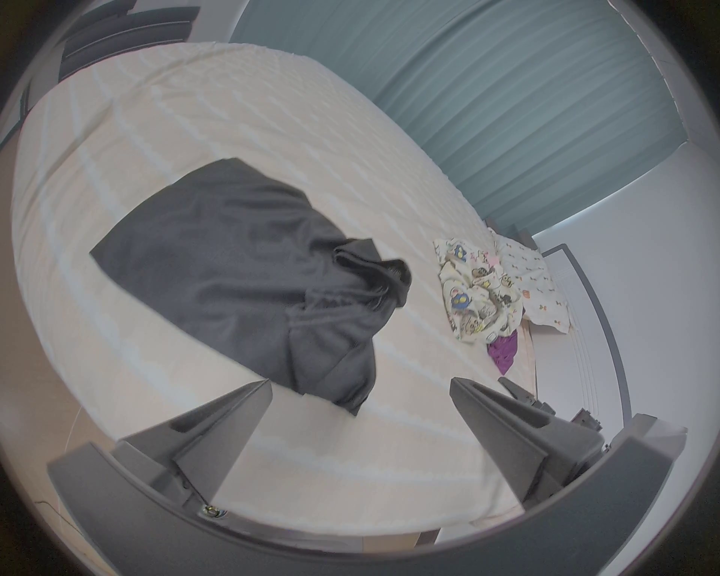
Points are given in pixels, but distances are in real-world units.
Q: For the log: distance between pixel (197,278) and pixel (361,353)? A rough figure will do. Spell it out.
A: seven inches
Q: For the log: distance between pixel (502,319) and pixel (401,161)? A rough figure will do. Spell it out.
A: twenty-two inches
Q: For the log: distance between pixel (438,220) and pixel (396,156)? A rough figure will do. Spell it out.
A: ten inches
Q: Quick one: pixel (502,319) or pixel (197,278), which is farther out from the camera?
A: pixel (502,319)
